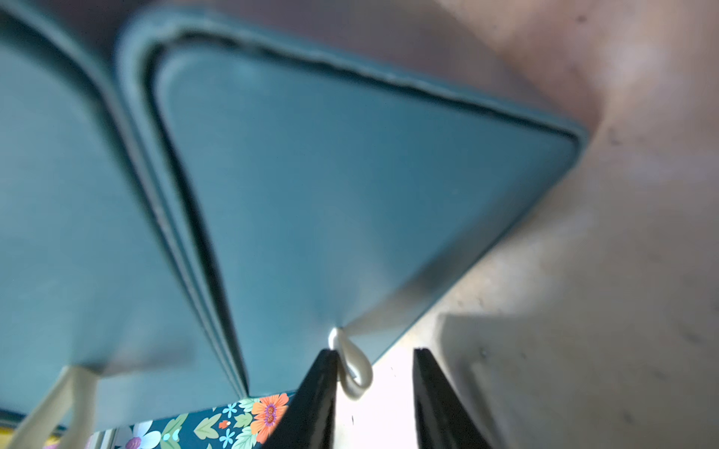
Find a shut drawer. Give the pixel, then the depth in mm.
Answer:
350,176, 48 mm
